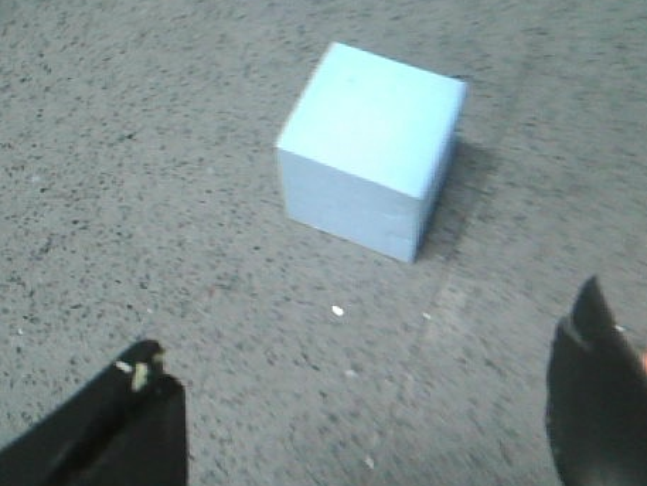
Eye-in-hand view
> how far between the spot at (157, 104) and the spot at (47, 97)
In cm, please.
In the real scene, the spot at (157, 104) and the spot at (47, 97) are separated by 5.6 centimetres, point to point.
> How far from the camera would you say the spot at (157, 104) is, in cm?
The spot at (157, 104) is at a depth of 35.0 centimetres.
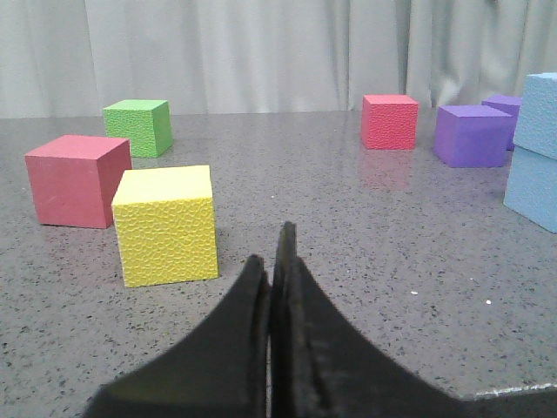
> how far between the spot at (490, 101) and the spot at (38, 212)
In cm, please.
In the real scene, the spot at (490, 101) and the spot at (38, 212) are separated by 52.7 centimetres, point to point.
> How far from the camera would you say the spot at (38, 212) is, in cm?
The spot at (38, 212) is at a depth of 35.7 centimetres.
